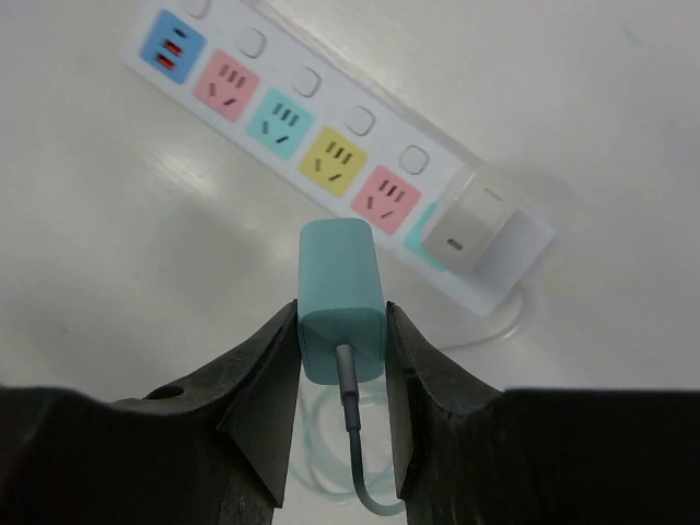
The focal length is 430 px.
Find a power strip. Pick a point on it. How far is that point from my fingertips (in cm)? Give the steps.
Where the fingertips would meet: pixel (343, 313), depth ≈ 14.9 cm
Power strip: pixel (222, 59), depth ≈ 26.8 cm
Forward = object depth - fingertip depth = 26.8 - 14.9 = 11.9 cm
Right of the fingertips ≈ -8.0 cm
Down from the fingertips ≈ -14.4 cm
Straight-line distance = sqrt(forward^2 + right^2 + down^2) = sqrt(11.9^2 + (-8.0)^2 + (-14.4)^2) = 20.3 cm
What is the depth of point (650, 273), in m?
0.30
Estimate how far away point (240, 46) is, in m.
0.27
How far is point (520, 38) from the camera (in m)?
0.28
